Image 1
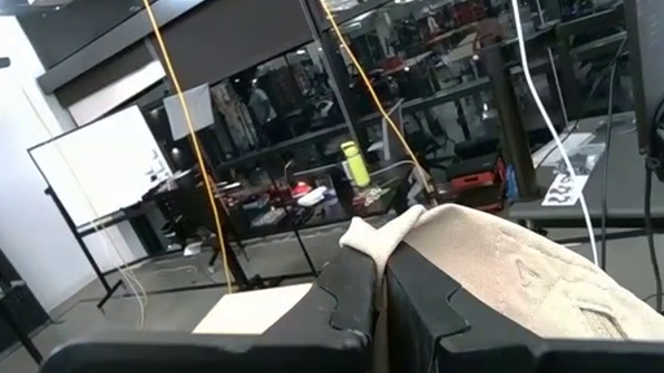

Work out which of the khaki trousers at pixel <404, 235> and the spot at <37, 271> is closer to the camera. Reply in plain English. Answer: Between the spot at <37, 271> and the khaki trousers at pixel <404, 235>, the nearer to the camera turns out to be the khaki trousers at pixel <404, 235>.
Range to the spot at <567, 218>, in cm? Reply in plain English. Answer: From the viewpoint of this photo, the spot at <567, 218> is 92cm away.
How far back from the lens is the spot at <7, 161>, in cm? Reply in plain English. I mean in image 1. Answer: From where the picture was taken, the spot at <7, 161> is about 368cm away.
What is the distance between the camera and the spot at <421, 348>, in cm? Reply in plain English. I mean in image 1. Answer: Looking through the camera, the spot at <421, 348> is about 7cm away.
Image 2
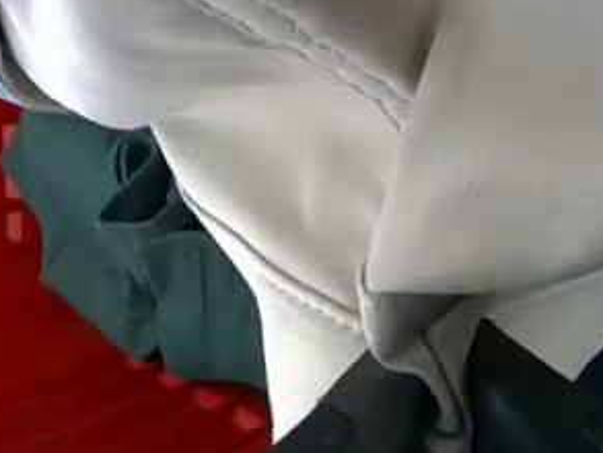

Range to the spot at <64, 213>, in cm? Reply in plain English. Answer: The distance from the camera to the spot at <64, 213> is 45cm.
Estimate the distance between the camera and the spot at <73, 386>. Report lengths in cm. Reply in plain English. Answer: Seen from the camera, the spot at <73, 386> lies at a depth of 41cm.
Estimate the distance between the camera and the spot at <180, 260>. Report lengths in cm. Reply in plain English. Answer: The scene depth at the spot at <180, 260> is 36cm.
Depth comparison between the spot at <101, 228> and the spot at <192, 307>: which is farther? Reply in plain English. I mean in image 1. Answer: Of the spot at <101, 228> and the spot at <192, 307>, the more remote from the camera is the spot at <101, 228>.
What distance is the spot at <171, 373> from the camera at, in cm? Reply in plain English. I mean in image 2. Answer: Relative to the camera, the spot at <171, 373> sits at a depth of 42cm.
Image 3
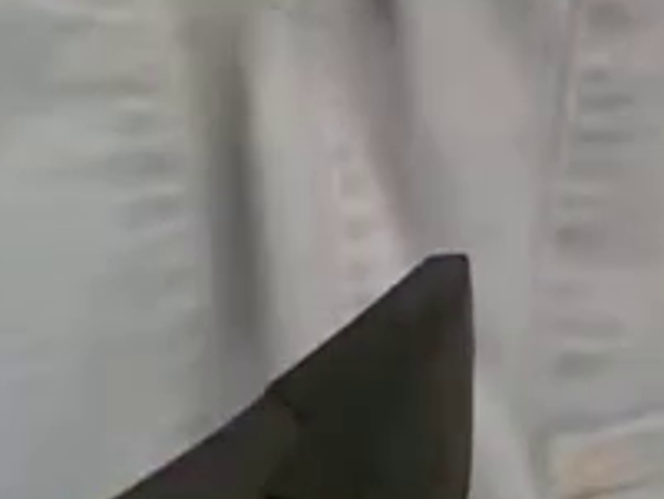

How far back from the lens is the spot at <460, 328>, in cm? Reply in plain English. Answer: In camera coordinates, the spot at <460, 328> has a depth of 9cm.
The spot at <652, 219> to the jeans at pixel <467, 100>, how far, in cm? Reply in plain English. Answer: The straight-line distance between the spot at <652, 219> and the jeans at pixel <467, 100> is 5cm.
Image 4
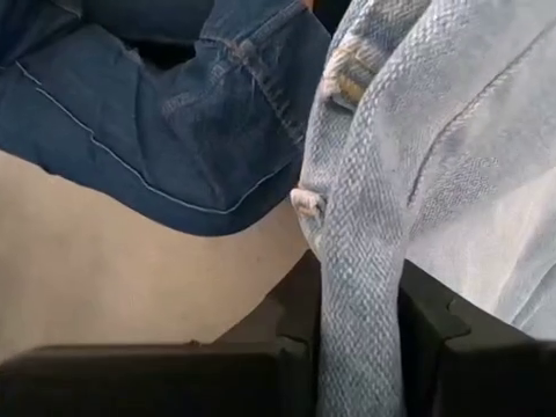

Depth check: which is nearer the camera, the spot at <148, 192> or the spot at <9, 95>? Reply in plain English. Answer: Between the spot at <148, 192> and the spot at <9, 95>, the one more in the foreground is the spot at <148, 192>.
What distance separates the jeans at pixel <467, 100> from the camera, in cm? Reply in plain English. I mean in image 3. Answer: The camera sees the jeans at pixel <467, 100> at a depth of 25cm.
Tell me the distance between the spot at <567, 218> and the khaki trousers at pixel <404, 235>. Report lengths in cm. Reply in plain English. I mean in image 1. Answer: The Euclidean distance from the spot at <567, 218> to the khaki trousers at pixel <404, 235> measures 96cm.
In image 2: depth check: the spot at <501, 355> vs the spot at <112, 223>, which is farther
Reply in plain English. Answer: Between the spot at <501, 355> and the spot at <112, 223>, the one lying at greater depth is the spot at <112, 223>.
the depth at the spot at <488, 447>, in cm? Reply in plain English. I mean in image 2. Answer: The scene depth at the spot at <488, 447> is 8cm.
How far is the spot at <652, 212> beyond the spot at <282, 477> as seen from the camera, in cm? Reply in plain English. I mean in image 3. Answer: From the camera, the spot at <652, 212> is more distant than the spot at <282, 477> by 19cm.
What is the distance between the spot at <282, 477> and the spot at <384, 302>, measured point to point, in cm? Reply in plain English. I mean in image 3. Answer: Taking depth into account, the spot at <282, 477> and the spot at <384, 302> are 3cm apart.
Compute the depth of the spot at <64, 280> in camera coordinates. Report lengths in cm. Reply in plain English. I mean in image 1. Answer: The image puts the spot at <64, 280> at a depth of 405cm.
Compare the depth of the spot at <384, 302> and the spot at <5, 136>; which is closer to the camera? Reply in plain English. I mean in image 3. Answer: In the depth comparison of the spot at <384, 302> and the spot at <5, 136>, the closer one is the spot at <384, 302>.
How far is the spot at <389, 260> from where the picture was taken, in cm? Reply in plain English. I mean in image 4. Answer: From where the picture was taken, the spot at <389, 260> is about 8cm away.
